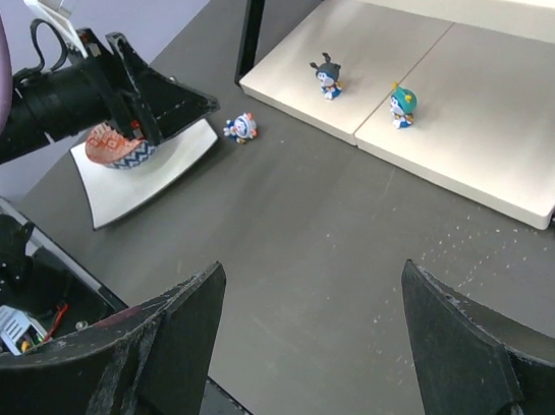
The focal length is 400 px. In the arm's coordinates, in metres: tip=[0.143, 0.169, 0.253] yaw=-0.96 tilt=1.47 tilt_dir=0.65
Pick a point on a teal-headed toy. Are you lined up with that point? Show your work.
Teal-headed toy: at (402, 99)
Where the gripper would land if it went straight down: (404, 390)
Offset right in the image ≈ 0.040 m
Offset up in the image ≈ 0.273 m
Image right, in the arm's axes = (cos(yaw), sin(yaw)) = (cos(-0.96), sin(-0.96)) = (0.574, -0.819)
Image up, in the arm's axes = (-sin(yaw), cos(yaw)) = (0.819, 0.574)
Move = offset right * image right + offset up * image up = 0.040 * (0.574, -0.819) + 0.273 * (0.819, 0.574) = (0.247, 0.124) m
Goal = tip + move = (0.143, 0.169) + (0.247, 0.124) = (0.390, 0.293) m
Length of the move = sqrt(0.247^2 + 0.124^2) = 0.276 m
Lined up (within 0.02 m)? 0.276 >= 0.02, so no
